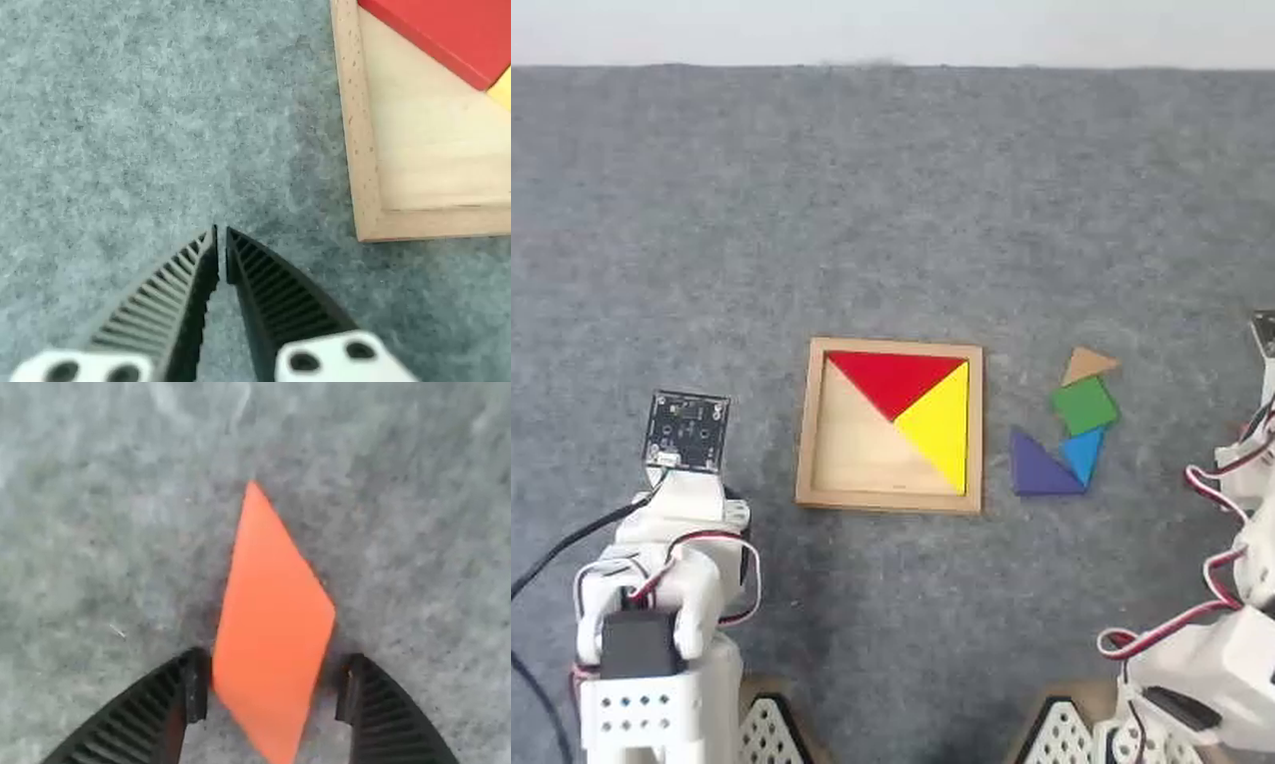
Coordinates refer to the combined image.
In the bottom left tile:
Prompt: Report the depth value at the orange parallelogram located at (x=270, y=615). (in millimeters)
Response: roughly 110 millimeters

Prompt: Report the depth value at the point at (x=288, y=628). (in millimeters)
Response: roughly 111 millimeters

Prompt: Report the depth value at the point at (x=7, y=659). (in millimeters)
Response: roughly 112 millimeters

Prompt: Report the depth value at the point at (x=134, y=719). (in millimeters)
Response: roughly 93 millimeters

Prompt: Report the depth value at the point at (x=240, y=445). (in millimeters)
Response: roughly 103 millimeters

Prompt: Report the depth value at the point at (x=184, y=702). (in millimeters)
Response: roughly 106 millimeters

